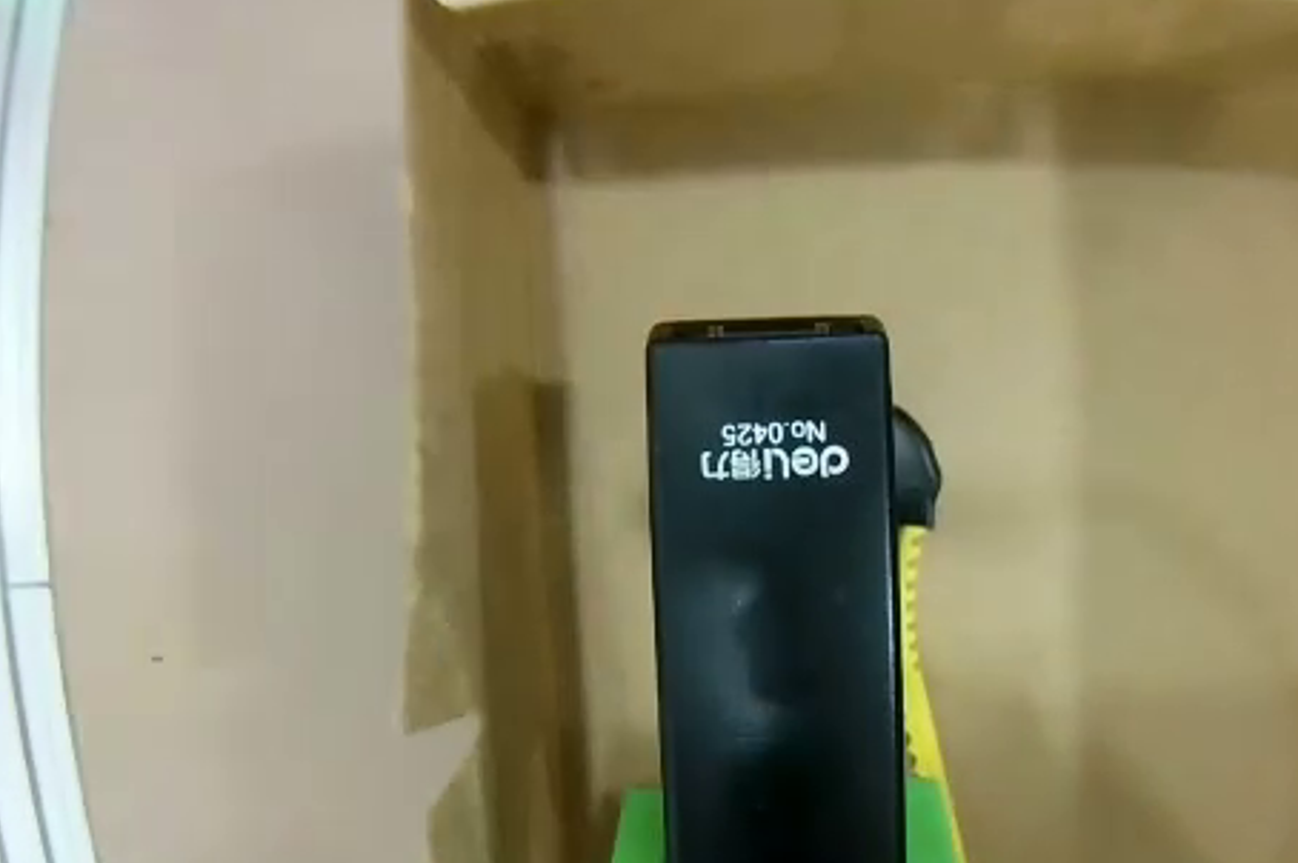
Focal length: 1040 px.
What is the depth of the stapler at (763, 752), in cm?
11.3
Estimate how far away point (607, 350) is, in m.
0.201
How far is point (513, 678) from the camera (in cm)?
16.1
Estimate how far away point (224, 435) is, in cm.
20.3
